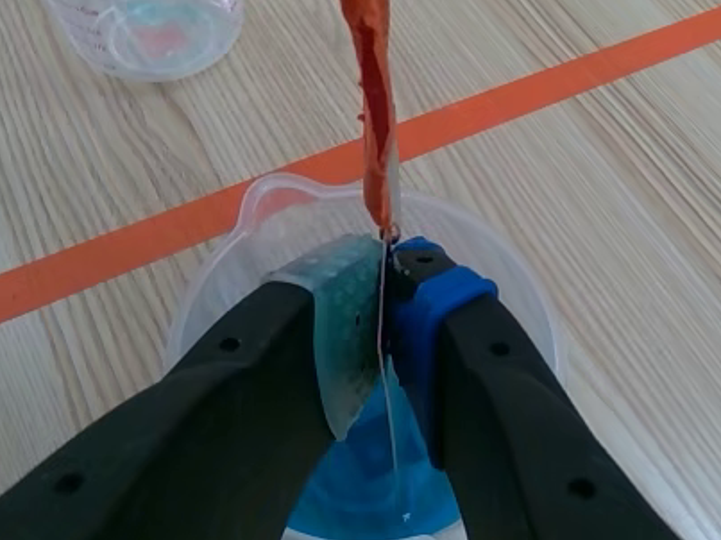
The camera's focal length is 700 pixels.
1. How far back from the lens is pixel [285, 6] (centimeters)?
About 34.5 cm
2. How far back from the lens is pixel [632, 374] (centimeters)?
About 25.7 cm
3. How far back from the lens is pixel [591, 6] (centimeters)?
About 35.0 cm
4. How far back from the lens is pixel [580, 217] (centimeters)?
About 28.9 cm
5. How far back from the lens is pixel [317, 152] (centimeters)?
About 30.4 cm
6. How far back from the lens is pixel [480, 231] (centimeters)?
About 28.6 cm
